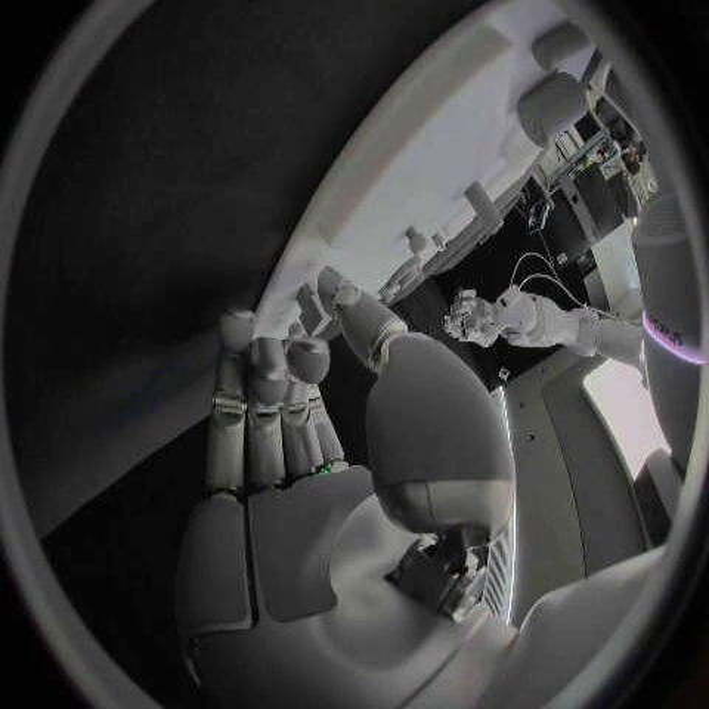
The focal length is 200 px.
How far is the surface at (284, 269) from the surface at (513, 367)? 323.0cm
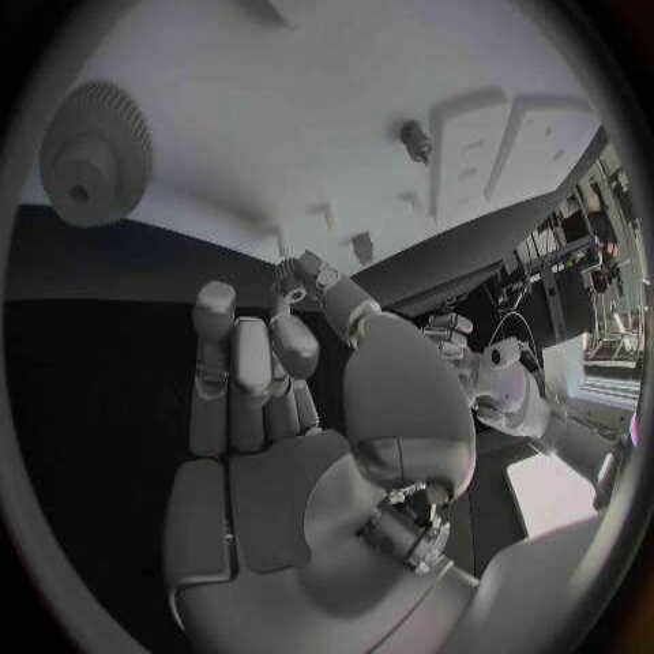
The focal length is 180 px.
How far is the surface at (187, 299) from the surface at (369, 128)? 22.8cm
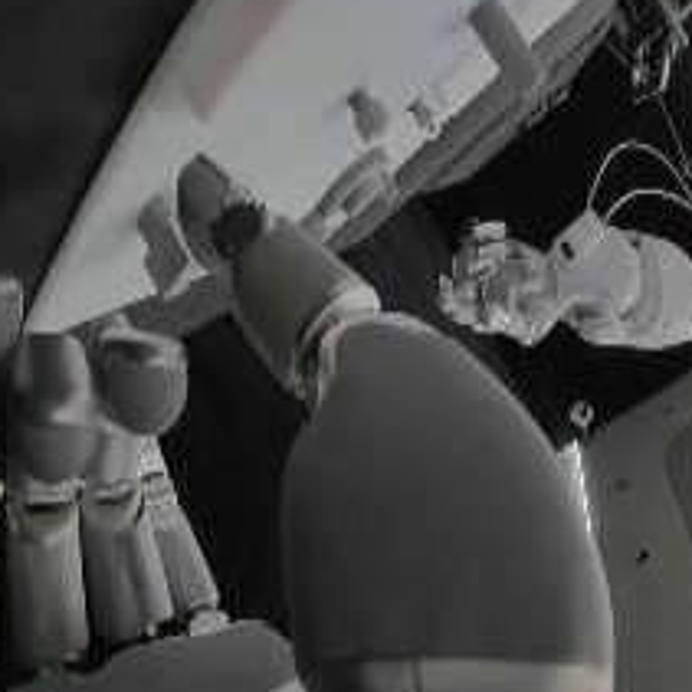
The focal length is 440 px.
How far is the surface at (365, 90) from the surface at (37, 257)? 13.2cm
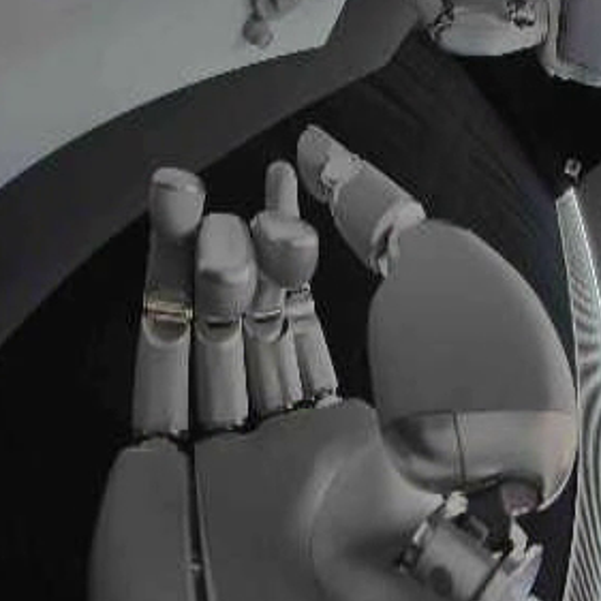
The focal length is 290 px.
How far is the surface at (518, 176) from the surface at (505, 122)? 45.8cm
